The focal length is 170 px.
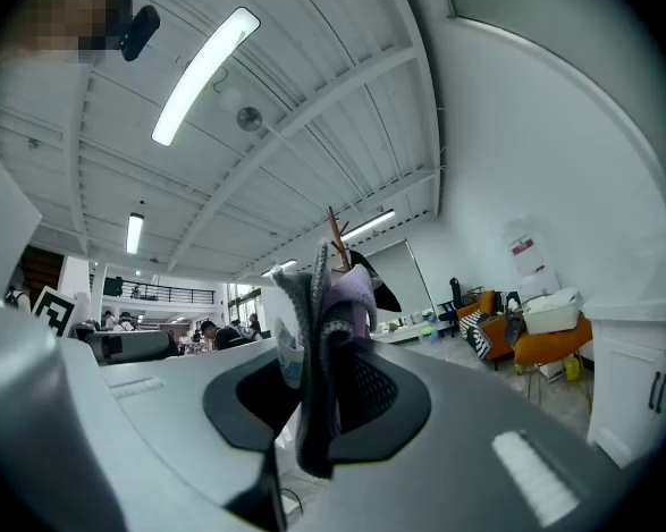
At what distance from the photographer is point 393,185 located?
263.7 centimetres

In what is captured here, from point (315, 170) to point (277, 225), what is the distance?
4.423 ft

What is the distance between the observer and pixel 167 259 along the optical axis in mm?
2804

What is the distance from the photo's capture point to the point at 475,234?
7.576 feet

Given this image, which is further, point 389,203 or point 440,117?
point 389,203

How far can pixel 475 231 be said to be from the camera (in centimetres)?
227.8

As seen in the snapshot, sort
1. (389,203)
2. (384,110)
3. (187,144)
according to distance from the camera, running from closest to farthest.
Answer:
(187,144) → (384,110) → (389,203)

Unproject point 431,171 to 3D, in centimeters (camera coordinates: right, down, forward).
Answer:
(159.7, -147.0, 231.1)

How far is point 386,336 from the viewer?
13.563 feet

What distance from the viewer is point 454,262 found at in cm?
368.8

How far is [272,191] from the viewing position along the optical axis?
218.0cm

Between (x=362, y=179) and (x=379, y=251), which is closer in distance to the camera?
(x=362, y=179)

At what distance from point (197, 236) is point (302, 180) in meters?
2.169

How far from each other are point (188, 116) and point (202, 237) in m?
2.222

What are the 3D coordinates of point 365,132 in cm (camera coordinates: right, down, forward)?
(40.4, -155.3, 165.9)

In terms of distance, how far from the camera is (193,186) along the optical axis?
1.637 meters

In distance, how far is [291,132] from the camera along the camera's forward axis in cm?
127.0

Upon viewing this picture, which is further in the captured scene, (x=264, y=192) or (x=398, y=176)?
(x=398, y=176)

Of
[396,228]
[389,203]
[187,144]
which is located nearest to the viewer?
[187,144]

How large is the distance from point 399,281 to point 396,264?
1.504ft

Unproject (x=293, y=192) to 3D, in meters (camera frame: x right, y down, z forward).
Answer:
(-0.574, -1.071, 2.316)

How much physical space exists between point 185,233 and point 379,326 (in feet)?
15.728

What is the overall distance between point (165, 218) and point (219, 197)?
1.173 m
